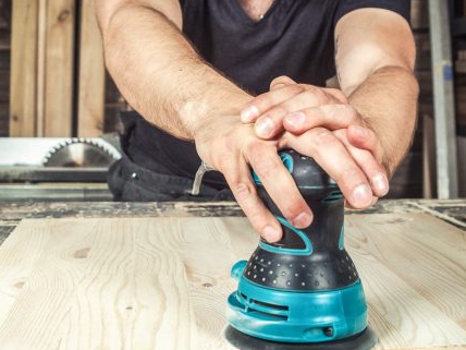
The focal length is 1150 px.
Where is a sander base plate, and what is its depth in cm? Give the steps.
Location: (303, 349)
Endpoints: (227, 340), (371, 349)
Size in pixels = √((371 − 227)² + (349 − 340)²) = 144 px
True size ≈ 11.8 cm
Depth = focal length × true size ÷ size in pixels = 1150 × 11.8 ÷ 144 = 94.2 cm
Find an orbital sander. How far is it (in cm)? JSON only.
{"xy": [301, 282], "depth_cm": 95.3}
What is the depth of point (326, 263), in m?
0.964
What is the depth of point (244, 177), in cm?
100.5
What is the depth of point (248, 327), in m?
0.961
